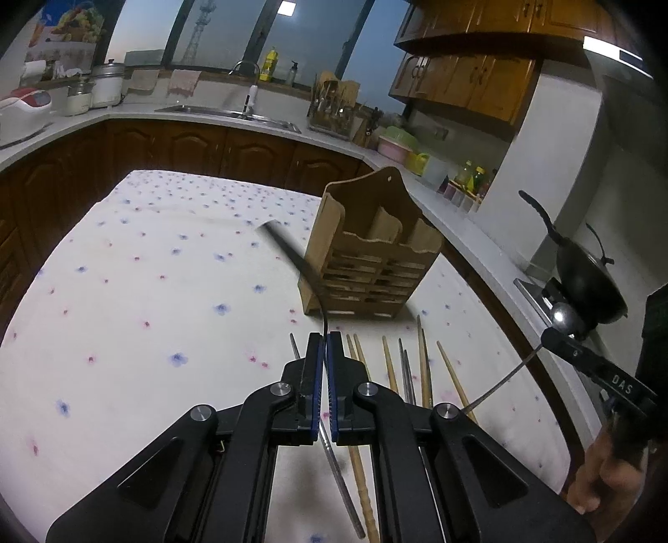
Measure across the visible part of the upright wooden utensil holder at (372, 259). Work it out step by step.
Actual size: about 19.9 cm
Opposite edges: (355, 317), (396, 168)
Size in the image = sqrt((396 - 355)^2 + (317 - 168)^2) = 155 px
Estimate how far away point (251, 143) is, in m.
1.122
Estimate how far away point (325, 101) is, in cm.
133.1
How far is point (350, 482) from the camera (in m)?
0.164
